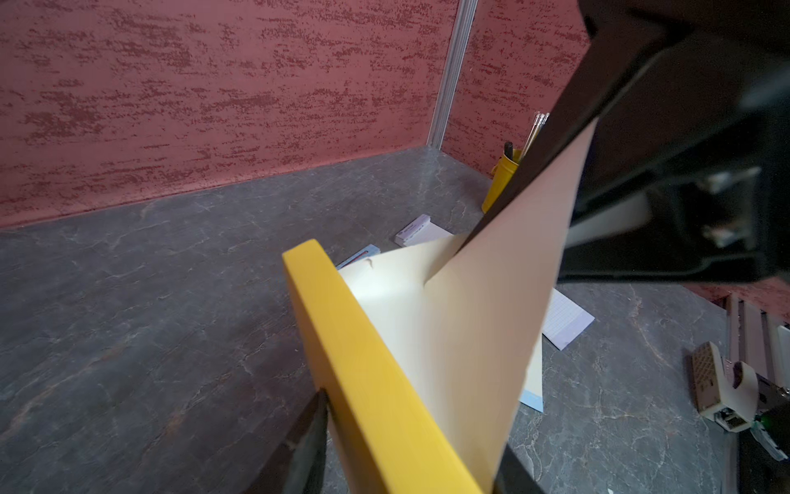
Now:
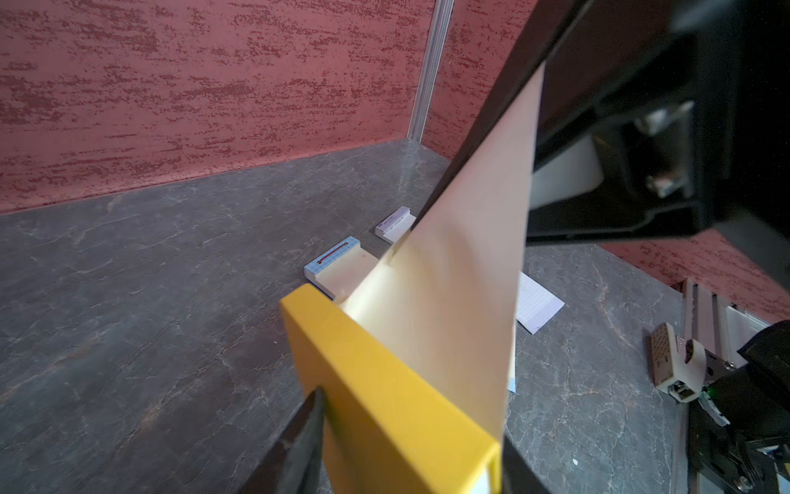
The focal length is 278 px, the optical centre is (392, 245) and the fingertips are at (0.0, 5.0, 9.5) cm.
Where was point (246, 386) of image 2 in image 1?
[267, 394]
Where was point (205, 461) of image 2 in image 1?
[227, 469]
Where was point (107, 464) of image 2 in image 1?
[134, 466]
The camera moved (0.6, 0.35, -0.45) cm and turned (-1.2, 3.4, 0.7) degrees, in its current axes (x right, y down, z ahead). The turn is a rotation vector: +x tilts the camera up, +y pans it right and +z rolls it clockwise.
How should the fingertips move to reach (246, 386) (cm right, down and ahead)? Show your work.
Match in image 1: (267, 394)
Lens distortion: small
Corrected for the turn = (267, 394) rotated by (1.2, -3.4, -0.7) degrees = (250, 392)
Shift in y = 392 - 386 = 6 px, too small to triangulate
Estimated depth ≈ 25.9 cm
Right of the camera ≈ -13.6 cm
Down from the camera ≈ 12.4 cm
Offset = (right, down, depth) - fingertips = (-13.6, 12.4, 25.9) - (0.0, 5.0, 9.5) = (-13.6, 7.4, 16.4) cm
Between the fingers? no
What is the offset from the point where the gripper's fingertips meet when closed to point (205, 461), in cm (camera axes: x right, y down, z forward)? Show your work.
Match in image 1: (227, 469)
Lens distortion: small
Corrected for the turn = (227, 469) rotated by (1.2, -3.4, -0.7) degrees = (210, 470)
Shift in y = 470 - 461 = 9 px, too small to triangulate
Estimated depth ≈ 21.5 cm
Right of the camera ≈ -14.5 cm
Down from the camera ≈ 15.7 cm
Offset = (right, down, depth) - fingertips = (-14.5, 15.7, 21.5) - (0.0, 5.0, 9.5) = (-14.5, 10.7, 12.0) cm
Between the fingers? no
